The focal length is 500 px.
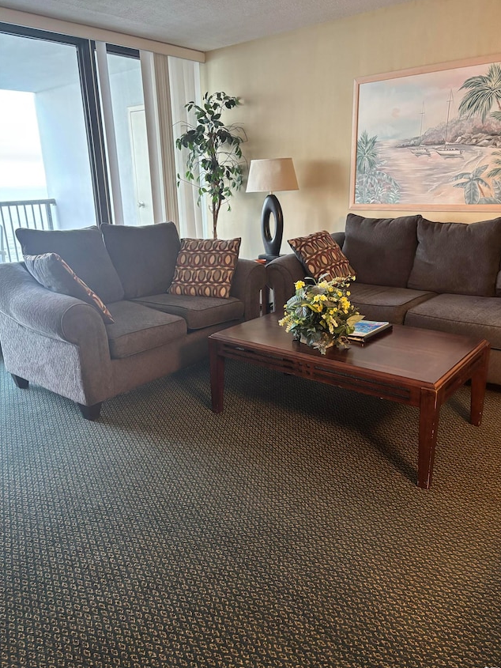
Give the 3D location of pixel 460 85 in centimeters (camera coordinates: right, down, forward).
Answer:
(151, -179, 360)

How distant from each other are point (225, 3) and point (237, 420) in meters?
3.02

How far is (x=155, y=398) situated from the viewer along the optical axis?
306cm

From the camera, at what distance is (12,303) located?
2.86 m

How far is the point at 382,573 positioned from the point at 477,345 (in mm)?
1240

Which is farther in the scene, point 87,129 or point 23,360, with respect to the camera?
point 87,129

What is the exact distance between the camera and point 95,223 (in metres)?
4.77

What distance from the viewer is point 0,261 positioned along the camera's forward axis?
5.10 metres

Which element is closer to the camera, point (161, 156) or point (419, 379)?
point (419, 379)

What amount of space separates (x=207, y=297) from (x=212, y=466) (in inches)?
61.7

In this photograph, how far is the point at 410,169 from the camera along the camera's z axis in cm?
396

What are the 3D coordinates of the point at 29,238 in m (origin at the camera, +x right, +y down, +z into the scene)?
(-1.38, -0.60, 3.13)

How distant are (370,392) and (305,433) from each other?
1.71ft

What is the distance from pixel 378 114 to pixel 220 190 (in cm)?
164

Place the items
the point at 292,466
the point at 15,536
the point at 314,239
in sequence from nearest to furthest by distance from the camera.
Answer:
the point at 15,536 < the point at 292,466 < the point at 314,239

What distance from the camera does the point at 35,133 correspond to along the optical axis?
515 centimetres

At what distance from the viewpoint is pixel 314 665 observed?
1.33m

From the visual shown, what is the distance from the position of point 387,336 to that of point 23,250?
7.46 feet

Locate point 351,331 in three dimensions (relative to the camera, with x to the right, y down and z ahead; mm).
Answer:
(484, -11, 2402)

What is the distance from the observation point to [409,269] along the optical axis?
374 centimetres

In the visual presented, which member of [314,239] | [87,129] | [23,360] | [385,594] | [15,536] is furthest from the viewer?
[87,129]

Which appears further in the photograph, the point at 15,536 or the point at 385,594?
the point at 15,536

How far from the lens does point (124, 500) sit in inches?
81.7
